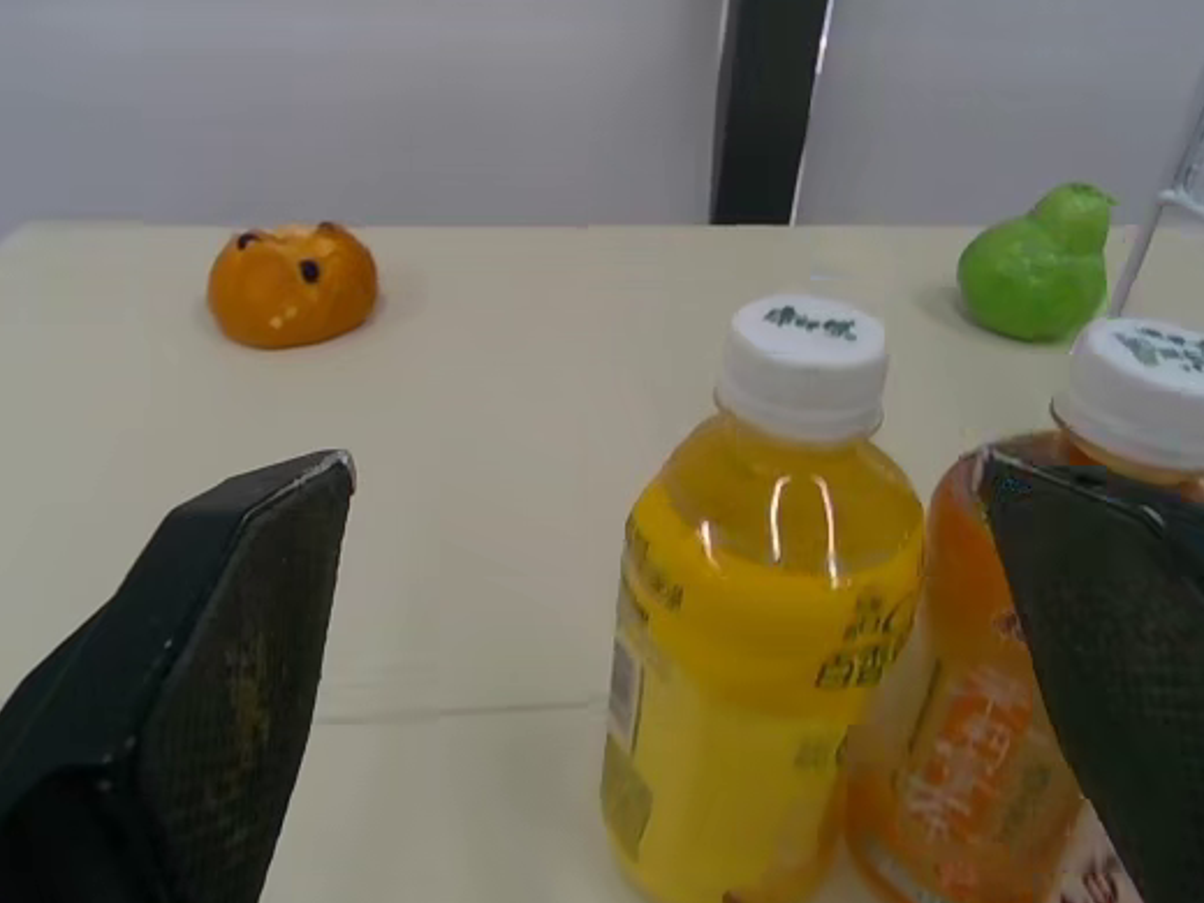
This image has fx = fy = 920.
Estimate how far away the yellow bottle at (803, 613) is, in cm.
18.3
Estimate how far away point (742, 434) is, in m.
0.169
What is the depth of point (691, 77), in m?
0.732
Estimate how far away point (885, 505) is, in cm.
17.1
